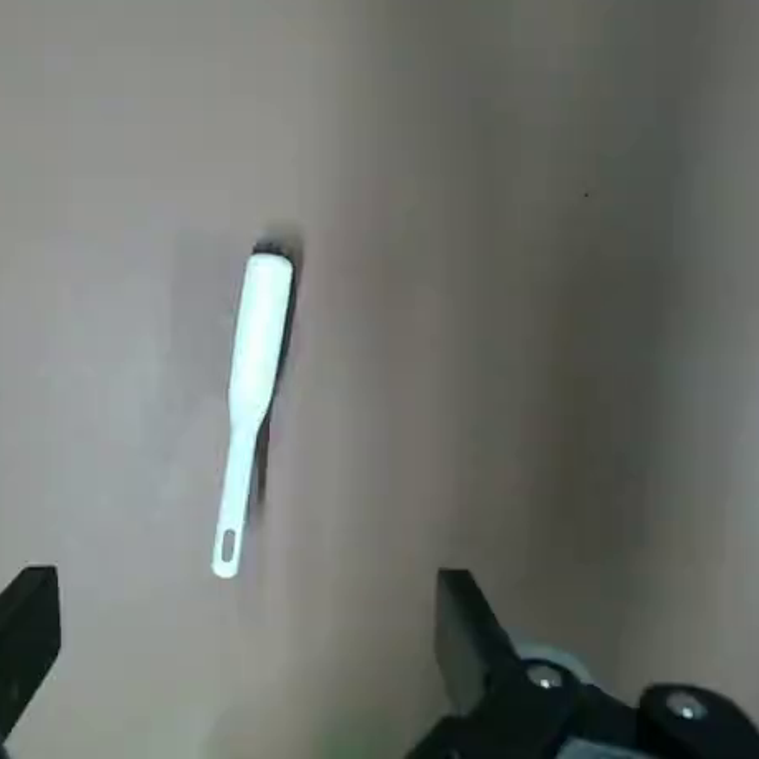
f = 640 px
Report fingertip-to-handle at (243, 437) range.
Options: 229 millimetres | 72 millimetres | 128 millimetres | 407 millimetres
407 millimetres
